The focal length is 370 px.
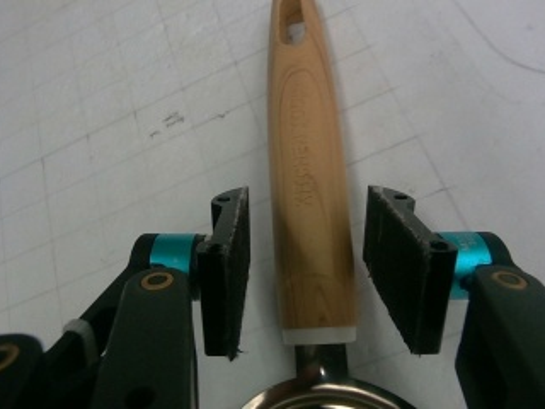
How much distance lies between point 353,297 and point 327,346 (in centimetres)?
1.5

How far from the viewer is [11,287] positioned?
147mm

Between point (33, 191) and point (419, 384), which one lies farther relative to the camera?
point (33, 191)

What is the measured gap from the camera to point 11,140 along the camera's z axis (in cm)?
16.9

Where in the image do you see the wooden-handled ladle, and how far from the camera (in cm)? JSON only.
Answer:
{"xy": [307, 171], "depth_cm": 9.1}

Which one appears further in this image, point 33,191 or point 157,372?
point 33,191

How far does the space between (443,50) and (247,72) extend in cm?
7.0

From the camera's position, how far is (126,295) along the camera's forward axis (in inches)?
2.53

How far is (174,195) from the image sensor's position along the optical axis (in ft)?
0.453

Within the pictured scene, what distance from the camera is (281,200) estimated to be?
9.1cm

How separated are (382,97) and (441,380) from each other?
89mm

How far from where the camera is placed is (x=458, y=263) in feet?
0.231

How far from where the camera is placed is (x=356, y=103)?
0.128 m

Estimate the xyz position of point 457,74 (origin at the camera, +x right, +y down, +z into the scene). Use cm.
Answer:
(6.1, -4.3, 12.1)

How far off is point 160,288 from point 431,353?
53 millimetres

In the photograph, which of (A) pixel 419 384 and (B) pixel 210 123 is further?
(B) pixel 210 123

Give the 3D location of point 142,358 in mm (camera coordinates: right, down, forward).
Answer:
(-18, 21, 51)

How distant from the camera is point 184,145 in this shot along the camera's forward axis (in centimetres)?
14.2
